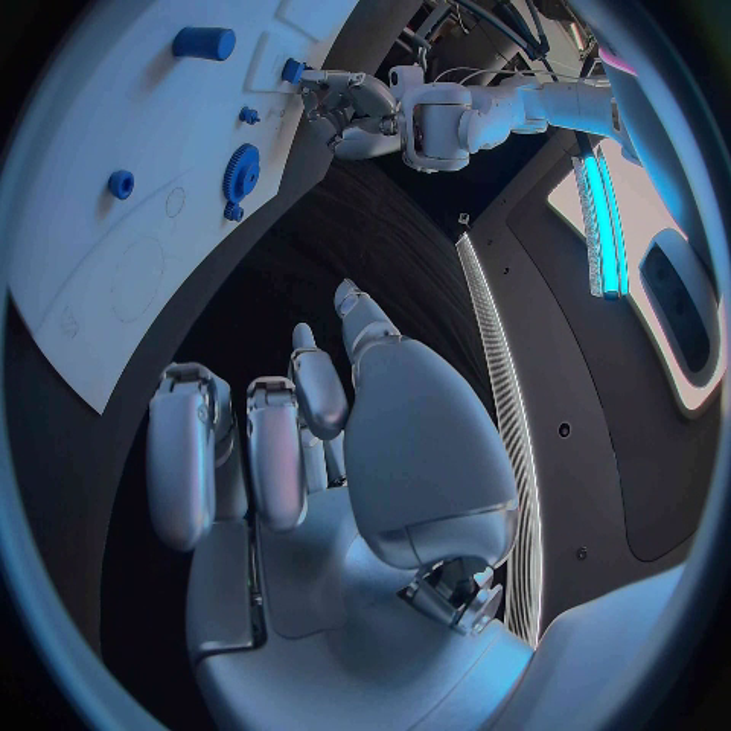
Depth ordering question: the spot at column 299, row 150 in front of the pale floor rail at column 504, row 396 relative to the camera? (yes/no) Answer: yes
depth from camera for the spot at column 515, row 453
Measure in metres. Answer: 1.07
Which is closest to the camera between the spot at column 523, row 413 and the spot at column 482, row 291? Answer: spot at column 523, row 413
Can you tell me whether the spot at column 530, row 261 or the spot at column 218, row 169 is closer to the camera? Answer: spot at column 218, row 169
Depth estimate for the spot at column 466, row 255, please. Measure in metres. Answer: 2.47
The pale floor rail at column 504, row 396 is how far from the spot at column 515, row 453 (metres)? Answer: 0.37
